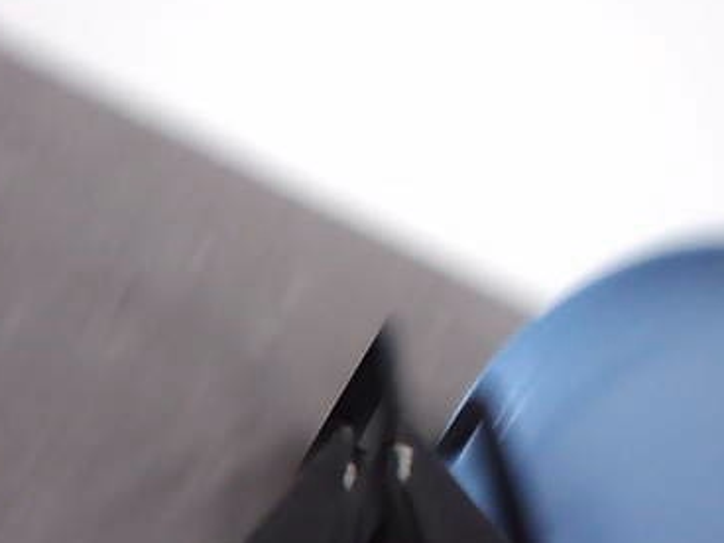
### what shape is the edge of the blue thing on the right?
Its visible edge is a smooth curve, like part of a circle.

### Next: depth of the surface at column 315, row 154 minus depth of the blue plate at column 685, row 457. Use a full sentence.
Behind the blue plate at column 685, row 457, at a greater camera distance, sits the surface at column 315, row 154, by 0.392 m.

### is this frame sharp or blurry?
It's blurry, with what looks like motion blur across most of the frame.

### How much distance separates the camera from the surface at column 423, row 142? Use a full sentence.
From the lens, the surface at column 423, row 142 is about 0.741 m away.

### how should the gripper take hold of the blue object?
Gently, by its rim.

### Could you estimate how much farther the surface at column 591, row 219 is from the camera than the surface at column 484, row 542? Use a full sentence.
Seen from the camera, the surface at column 591, row 219 lies further off than the surface at column 484, row 542 by about 0.668 m.

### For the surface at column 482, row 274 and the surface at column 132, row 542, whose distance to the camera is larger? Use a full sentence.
When the surface at column 482, row 274 and the surface at column 132, row 542 are compared by camera distance, the farther is the surface at column 482, row 274.

